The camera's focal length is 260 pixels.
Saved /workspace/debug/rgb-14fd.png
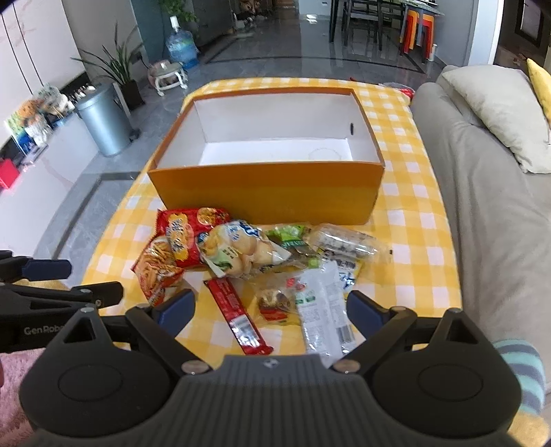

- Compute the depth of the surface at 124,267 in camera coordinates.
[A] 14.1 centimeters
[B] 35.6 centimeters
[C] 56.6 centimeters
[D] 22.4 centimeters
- [B]
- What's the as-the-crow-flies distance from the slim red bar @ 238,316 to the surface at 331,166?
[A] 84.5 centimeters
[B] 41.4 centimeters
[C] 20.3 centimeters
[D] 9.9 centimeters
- [C]
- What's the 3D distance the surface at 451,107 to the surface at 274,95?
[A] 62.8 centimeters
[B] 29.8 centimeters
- [A]
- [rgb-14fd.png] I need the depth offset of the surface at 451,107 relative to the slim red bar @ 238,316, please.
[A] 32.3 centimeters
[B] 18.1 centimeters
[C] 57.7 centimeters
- [A]
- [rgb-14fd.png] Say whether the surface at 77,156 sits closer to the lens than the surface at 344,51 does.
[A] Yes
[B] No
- [A]
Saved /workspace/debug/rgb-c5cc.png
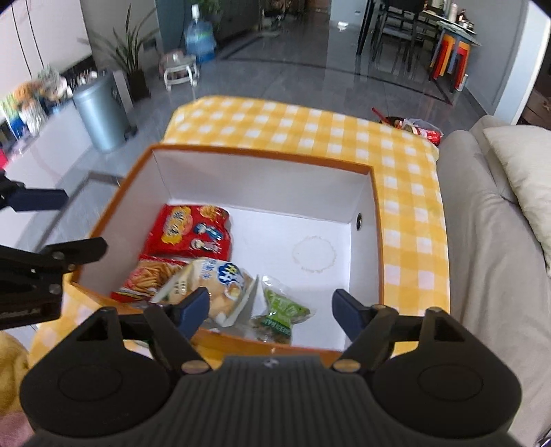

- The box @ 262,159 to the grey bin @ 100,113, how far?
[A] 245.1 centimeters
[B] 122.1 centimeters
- [B]
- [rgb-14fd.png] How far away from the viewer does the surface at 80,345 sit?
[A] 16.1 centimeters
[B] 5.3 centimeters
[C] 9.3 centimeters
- [B]
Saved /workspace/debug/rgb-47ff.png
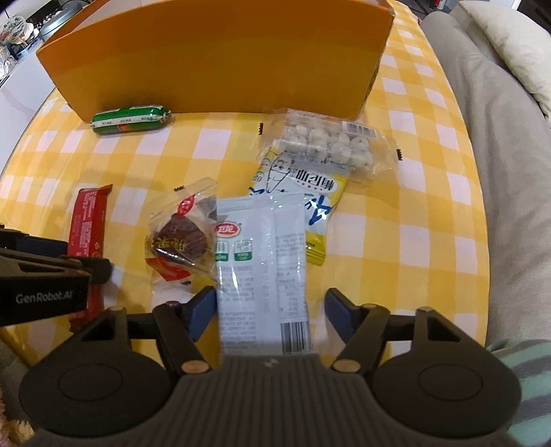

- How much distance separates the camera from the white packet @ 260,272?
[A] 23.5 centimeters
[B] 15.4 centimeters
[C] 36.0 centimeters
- [B]
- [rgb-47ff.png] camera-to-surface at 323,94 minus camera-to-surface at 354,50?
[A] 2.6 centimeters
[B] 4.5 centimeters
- [B]
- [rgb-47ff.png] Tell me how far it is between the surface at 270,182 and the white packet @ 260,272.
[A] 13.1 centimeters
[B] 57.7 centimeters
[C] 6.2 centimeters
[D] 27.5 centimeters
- [C]
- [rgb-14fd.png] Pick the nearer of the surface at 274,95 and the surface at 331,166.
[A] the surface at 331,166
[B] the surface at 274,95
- [A]
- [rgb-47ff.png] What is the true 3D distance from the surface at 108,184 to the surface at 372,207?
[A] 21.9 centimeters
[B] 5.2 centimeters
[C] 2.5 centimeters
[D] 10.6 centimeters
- [A]
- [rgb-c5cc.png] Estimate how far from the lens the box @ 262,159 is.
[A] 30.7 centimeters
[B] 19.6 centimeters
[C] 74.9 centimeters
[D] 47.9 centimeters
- [A]
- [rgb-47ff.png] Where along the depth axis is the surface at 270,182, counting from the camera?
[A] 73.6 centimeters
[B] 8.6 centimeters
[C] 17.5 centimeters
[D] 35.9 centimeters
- [C]
